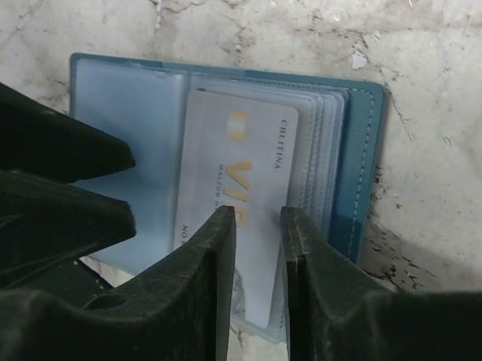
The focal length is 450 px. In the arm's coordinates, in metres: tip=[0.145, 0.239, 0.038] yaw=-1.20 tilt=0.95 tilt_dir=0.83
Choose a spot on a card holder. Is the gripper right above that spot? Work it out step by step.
Card holder: pixel (130, 91)
Spot straight below the gripper: (302, 203)
Gap right in the image ≈ -0.076 m
Gap up in the image ≈ 0.047 m
Image right, in the arm's axes = (cos(yaw), sin(yaw)) = (cos(-1.20), sin(-1.20)) = (0.362, -0.932)
Image up, in the arm's axes = (-sin(yaw), cos(yaw)) = (0.932, 0.362)
Move = gap right · image right + gap up · image up = -0.076 · (0.362, -0.932) + 0.047 · (0.932, 0.362) = (0.016, 0.088) m
Goal = tip + move = (0.145, 0.239) + (0.016, 0.088) = (0.161, 0.327) m
Length of the move = √(0.016² + 0.088²) = 0.089 m
Lined up (within 0.02 m)? 0.089 ≥ 0.02, so no
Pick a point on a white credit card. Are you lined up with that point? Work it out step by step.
White credit card: pixel (242, 129)
Spot straight below the gripper: (302, 203)
Gap right in the image ≈ -0.017 m
Gap up in the image ≈ 0.029 m
Image right, in the arm's axes = (cos(yaw), sin(yaw)) = (cos(-1.20), sin(-1.20)) = (0.362, -0.932)
Image up, in the arm's axes = (-sin(yaw), cos(yaw)) = (0.932, 0.362)
Move = gap right · image right + gap up · image up = -0.017 · (0.362, -0.932) + 0.029 · (0.932, 0.362) = (0.021, 0.026) m
Goal = tip + move = (0.145, 0.239) + (0.021, 0.026) = (0.166, 0.265) m
Length of the move = √(0.021² + 0.026²) = 0.033 m
Lined up (within 0.02 m)? 0.033 ≥ 0.02, so no
